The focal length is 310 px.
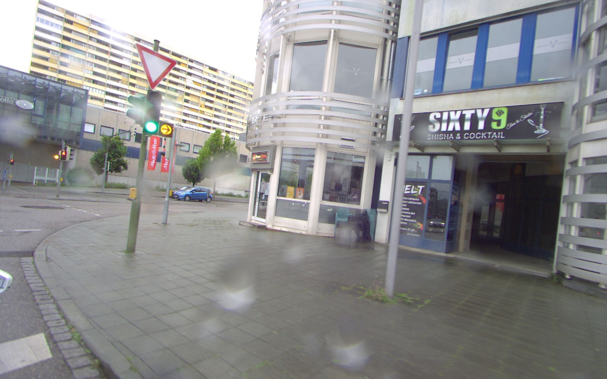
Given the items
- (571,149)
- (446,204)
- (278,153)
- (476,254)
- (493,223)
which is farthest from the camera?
(493,223)

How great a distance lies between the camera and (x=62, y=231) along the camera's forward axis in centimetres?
771

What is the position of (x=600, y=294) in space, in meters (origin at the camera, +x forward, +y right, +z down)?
(5.94, 5.63, 1.77)

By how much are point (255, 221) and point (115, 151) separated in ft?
126

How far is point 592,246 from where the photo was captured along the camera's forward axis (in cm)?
625

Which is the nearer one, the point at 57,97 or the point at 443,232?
the point at 443,232

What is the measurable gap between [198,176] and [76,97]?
19496 mm

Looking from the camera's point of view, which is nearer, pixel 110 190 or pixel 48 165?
pixel 110 190

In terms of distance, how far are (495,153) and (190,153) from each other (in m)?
54.5

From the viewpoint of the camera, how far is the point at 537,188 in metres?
16.2

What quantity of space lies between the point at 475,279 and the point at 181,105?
709cm

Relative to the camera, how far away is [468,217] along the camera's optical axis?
11109mm

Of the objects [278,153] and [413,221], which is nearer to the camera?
[413,221]

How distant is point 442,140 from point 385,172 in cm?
246

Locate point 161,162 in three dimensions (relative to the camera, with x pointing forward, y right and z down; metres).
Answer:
(47.39, -21.75, -5.23)

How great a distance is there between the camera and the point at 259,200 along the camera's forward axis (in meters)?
13.4

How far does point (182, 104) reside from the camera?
21.4 ft

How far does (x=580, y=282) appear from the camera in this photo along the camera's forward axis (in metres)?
6.50

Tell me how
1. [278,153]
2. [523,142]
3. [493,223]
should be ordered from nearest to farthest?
[523,142] < [278,153] < [493,223]

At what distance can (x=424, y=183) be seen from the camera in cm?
1035

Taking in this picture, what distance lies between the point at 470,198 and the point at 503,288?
581 cm

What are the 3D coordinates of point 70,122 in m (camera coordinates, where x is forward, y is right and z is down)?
(38.95, -29.28, -9.10)

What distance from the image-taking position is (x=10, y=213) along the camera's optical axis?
10.2m
